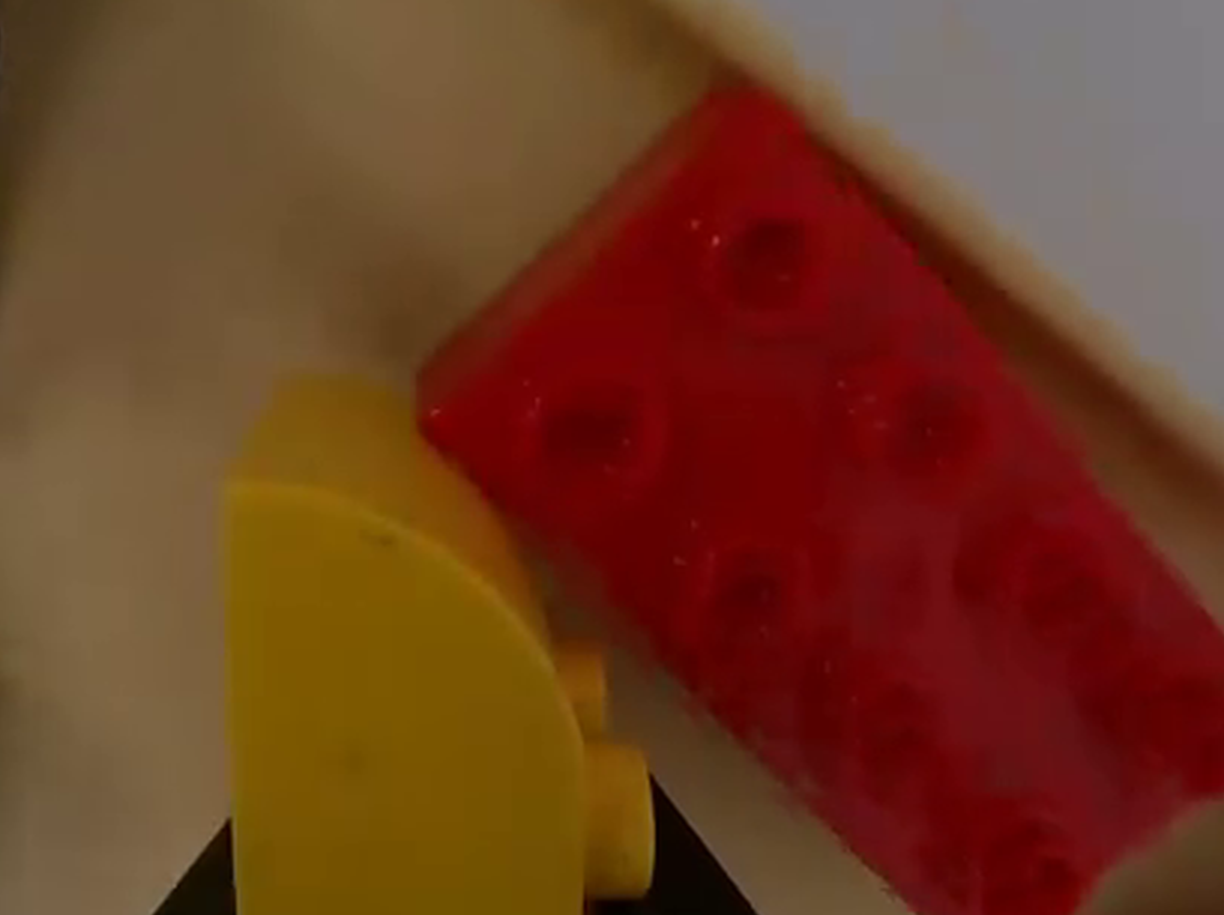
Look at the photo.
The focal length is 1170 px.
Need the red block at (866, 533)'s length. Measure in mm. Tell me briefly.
71 mm or so.
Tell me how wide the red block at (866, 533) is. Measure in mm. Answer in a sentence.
It's about 35 mm across.
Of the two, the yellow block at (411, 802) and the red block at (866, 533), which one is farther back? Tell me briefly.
Looks like the red block.
